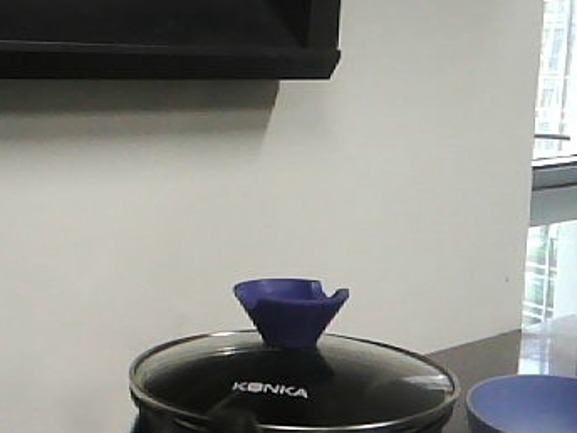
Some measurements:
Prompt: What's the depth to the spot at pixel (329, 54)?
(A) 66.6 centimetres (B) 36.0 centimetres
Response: (A) 66.6 centimetres

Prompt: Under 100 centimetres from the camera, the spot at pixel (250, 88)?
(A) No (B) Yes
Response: (B) Yes

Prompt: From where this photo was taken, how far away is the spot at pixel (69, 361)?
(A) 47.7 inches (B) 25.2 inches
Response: (B) 25.2 inches

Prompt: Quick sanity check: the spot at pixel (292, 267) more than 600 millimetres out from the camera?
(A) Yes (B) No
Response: (A) Yes

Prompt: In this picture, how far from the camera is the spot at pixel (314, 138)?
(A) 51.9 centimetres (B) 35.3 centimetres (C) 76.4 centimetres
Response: (C) 76.4 centimetres

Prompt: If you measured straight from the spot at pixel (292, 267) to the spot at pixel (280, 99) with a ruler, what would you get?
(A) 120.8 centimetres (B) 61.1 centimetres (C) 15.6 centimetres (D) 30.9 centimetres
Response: (C) 15.6 centimetres

